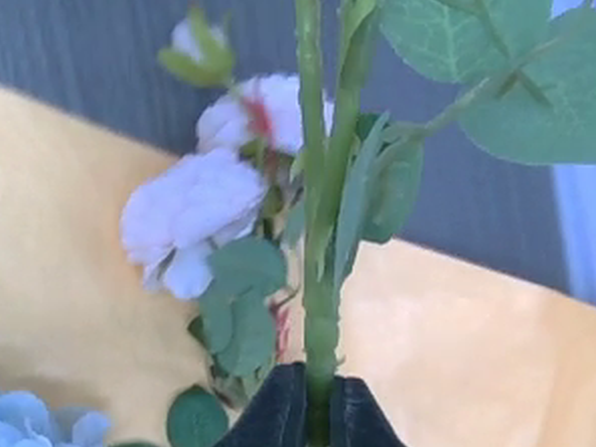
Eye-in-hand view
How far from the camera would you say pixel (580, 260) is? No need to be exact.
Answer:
22 in
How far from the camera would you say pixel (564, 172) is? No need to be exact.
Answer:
22 in
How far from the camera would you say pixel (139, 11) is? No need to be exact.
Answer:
17 in
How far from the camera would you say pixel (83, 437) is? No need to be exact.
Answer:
14 in
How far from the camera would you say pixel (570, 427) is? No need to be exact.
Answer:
20 in
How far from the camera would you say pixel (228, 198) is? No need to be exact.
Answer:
15 in
